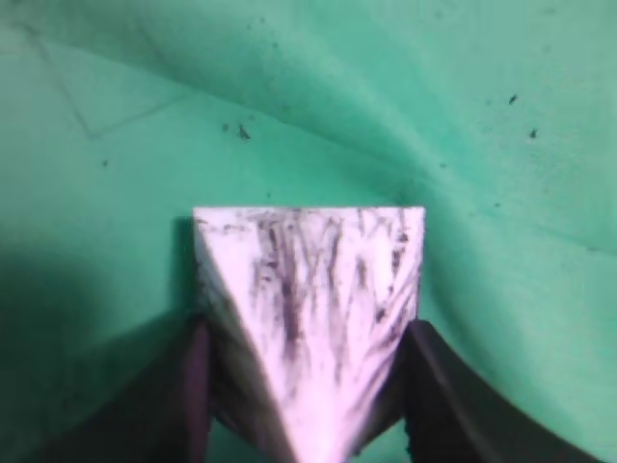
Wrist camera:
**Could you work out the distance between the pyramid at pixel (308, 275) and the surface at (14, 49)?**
0.100 m

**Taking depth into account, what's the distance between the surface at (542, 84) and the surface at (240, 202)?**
0.092 m

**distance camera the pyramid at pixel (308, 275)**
0.108 m

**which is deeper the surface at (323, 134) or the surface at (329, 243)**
the surface at (323, 134)

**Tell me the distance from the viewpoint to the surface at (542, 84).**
0.135 m

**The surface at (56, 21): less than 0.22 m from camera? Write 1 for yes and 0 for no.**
1

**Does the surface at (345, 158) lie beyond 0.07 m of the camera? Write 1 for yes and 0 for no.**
1

